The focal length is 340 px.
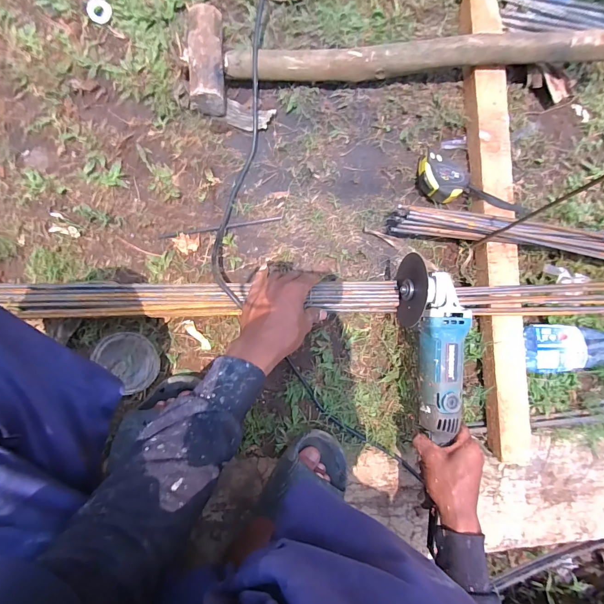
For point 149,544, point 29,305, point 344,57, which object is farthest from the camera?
point 344,57

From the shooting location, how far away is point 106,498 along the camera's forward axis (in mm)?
267

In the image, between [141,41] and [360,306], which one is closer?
[360,306]

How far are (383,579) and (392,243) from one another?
46.5 centimetres

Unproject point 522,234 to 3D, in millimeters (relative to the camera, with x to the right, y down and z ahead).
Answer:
(338, -101, 500)

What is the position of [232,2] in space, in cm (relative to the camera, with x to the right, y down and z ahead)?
(-10.4, -46.6, 57.9)

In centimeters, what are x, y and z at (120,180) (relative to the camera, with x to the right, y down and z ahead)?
(-26.3, -17.6, 54.6)

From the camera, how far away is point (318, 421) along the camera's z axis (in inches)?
20.88

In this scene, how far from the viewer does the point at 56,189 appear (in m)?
0.541

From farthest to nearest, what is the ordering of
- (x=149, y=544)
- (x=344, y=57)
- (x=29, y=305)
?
1. (x=344, y=57)
2. (x=29, y=305)
3. (x=149, y=544)

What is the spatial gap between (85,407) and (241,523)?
0.309 metres

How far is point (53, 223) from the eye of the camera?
0.536 metres

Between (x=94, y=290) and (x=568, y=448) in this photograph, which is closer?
(x=94, y=290)

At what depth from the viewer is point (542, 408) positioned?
1.802 ft

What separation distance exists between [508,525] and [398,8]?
878mm

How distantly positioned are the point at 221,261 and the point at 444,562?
1.605 ft

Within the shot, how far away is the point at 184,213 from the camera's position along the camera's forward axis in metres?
0.547

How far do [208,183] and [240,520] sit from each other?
0.516m

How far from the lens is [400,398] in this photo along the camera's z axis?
532 millimetres

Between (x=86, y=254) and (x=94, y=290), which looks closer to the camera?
(x=94, y=290)

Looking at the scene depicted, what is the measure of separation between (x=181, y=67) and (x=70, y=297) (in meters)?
0.378

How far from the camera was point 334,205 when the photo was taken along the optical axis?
552 mm

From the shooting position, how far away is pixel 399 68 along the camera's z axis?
0.535 metres
